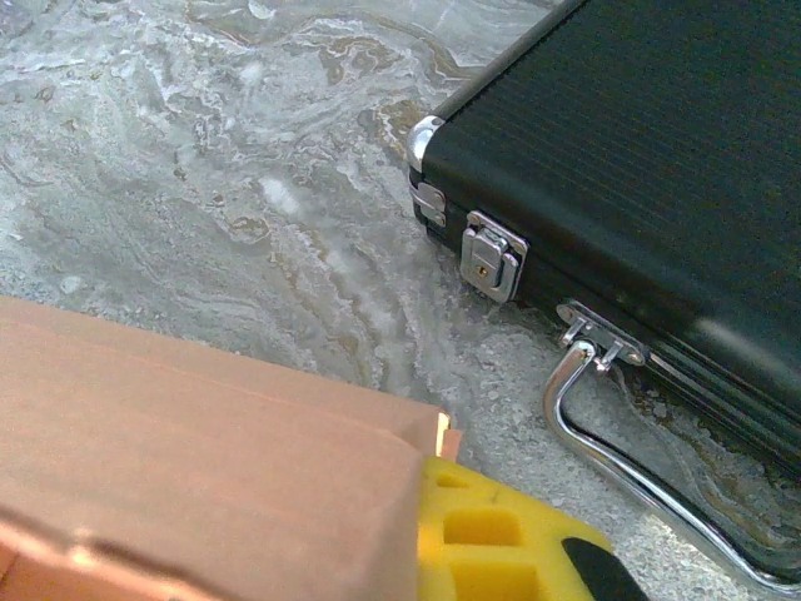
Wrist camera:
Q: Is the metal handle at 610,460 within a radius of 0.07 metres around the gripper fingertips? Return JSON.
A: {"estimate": false}
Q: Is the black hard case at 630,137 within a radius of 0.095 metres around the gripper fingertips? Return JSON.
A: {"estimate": false}
